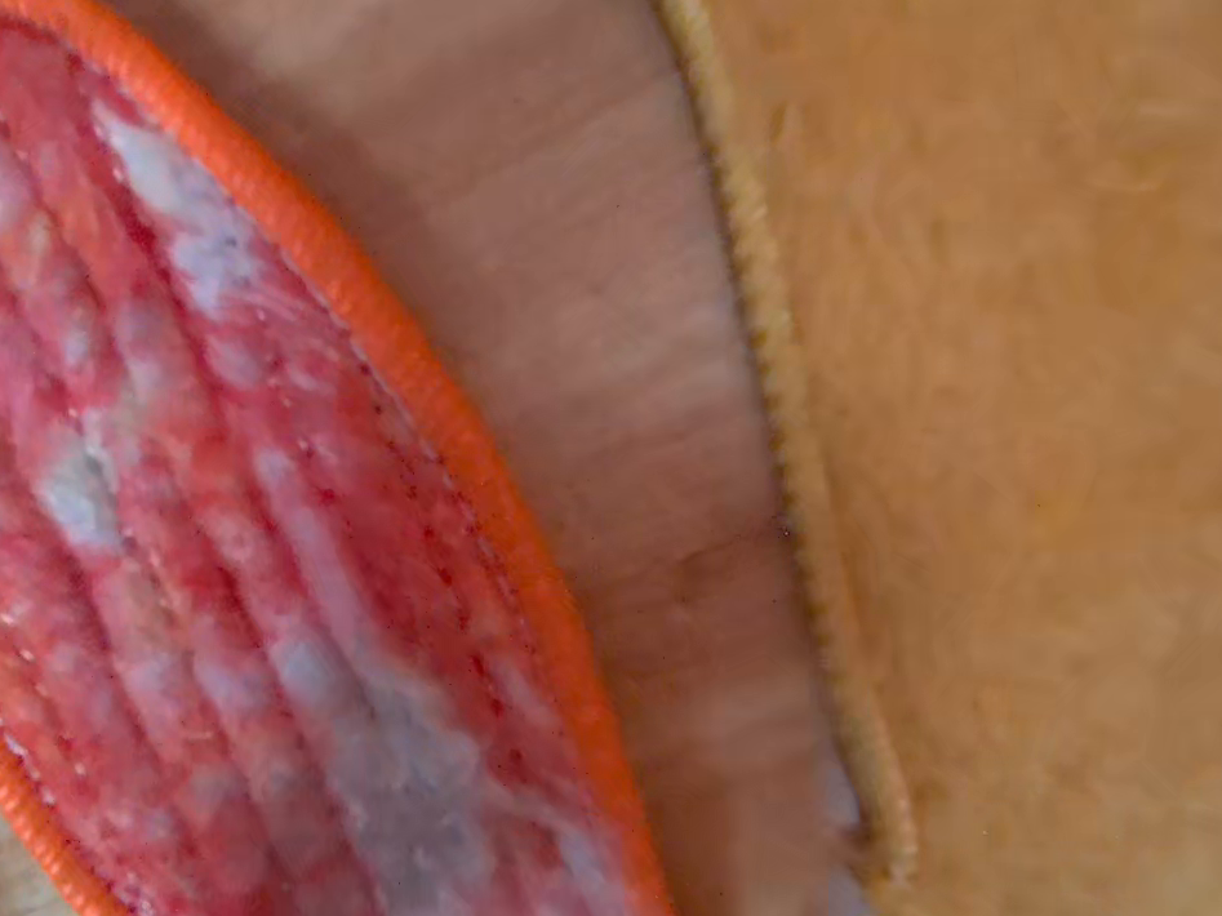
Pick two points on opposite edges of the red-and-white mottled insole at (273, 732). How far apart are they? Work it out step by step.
True size ≈ 6.2 cm
Endpoints: (76, 860), (507, 581)
Apparent size = √((507 - 76)² + (860 - 581)²) = 513 px
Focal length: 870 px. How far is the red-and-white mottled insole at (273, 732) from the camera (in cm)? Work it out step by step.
Depth = focal length × true size / apparent size = 870 × 6.2 / 513 = 10.5 cm
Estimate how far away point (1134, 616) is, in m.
0.092
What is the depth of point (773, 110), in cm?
8.7
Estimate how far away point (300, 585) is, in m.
0.097
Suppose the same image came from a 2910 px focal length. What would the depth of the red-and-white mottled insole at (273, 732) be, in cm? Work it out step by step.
Depth = focal length × true size / apparent size = 2910 × 6.2 / 513 = 35.2 cm
